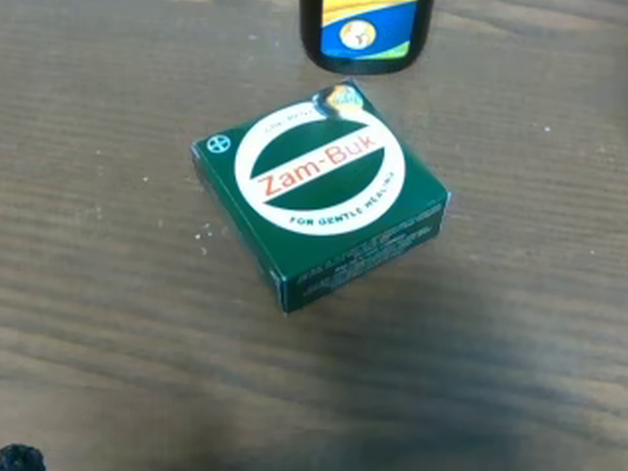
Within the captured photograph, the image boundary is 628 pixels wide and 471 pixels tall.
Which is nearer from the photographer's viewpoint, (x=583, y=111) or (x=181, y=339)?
(x=181, y=339)

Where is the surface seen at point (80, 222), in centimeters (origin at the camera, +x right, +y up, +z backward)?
(-8.4, 0.5, -23.4)

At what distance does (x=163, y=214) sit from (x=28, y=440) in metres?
0.09

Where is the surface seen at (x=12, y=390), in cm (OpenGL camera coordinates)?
(-9.3, -4.8, -20.1)

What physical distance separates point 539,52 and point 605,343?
0.14m

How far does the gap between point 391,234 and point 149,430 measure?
9.6 cm

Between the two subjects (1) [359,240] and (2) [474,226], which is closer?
(1) [359,240]

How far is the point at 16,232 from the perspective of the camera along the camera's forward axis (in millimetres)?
232

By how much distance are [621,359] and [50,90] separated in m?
0.24

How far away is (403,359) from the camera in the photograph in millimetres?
205

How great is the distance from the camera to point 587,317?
0.698 feet

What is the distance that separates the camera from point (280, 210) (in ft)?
0.68

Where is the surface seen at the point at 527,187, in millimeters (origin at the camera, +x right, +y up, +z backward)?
(81, 18, -241)

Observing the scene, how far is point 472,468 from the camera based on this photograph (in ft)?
0.61

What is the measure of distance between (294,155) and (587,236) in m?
0.11

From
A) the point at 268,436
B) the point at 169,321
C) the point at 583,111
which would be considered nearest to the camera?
the point at 268,436

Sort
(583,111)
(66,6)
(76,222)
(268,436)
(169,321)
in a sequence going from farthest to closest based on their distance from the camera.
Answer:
(66,6)
(583,111)
(76,222)
(169,321)
(268,436)

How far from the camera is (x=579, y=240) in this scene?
0.751 feet

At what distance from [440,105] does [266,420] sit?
145 mm

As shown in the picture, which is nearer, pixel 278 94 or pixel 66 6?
pixel 278 94

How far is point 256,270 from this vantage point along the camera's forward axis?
0.731 feet

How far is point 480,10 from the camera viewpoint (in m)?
0.29

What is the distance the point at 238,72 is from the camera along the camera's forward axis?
10.76 inches
